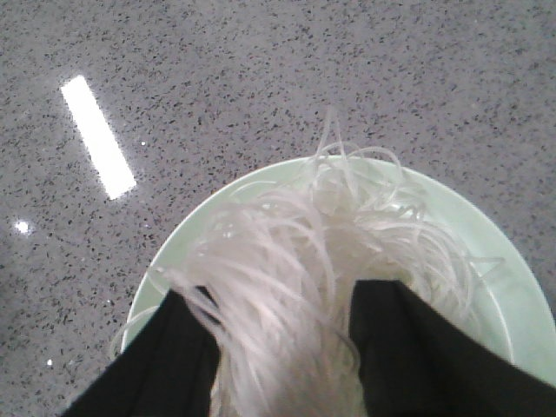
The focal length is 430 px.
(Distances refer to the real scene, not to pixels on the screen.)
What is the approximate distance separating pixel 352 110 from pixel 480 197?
0.088 metres

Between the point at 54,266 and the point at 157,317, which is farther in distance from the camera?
the point at 54,266

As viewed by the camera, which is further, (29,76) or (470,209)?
(29,76)

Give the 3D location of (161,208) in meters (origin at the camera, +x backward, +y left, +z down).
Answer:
(-0.252, 0.067, 0.006)

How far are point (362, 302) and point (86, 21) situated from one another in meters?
0.339

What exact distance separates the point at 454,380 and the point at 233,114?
226 millimetres

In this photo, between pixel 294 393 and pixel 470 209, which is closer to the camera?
pixel 294 393

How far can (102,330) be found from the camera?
8.85 inches

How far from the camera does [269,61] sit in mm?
288

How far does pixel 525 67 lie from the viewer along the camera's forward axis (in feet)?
0.819

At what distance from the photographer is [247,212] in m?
0.164

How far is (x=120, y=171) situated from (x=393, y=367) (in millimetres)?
226

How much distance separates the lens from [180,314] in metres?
0.098

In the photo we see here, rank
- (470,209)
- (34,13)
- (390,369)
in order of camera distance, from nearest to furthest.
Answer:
1. (390,369)
2. (470,209)
3. (34,13)

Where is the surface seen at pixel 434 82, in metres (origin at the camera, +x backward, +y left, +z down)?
(-0.256, -0.095, -0.069)

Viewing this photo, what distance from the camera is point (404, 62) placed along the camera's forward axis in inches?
10.53

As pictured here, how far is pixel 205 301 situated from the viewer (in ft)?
0.357

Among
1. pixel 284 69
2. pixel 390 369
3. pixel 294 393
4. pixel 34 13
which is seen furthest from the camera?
pixel 34 13

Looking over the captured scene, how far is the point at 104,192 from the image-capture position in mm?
265

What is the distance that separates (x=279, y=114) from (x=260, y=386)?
18.5cm

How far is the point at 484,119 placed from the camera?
239 millimetres

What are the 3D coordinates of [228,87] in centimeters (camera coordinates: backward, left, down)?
(-28.5, 3.1, -7.4)

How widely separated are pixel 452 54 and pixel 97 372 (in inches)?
10.52
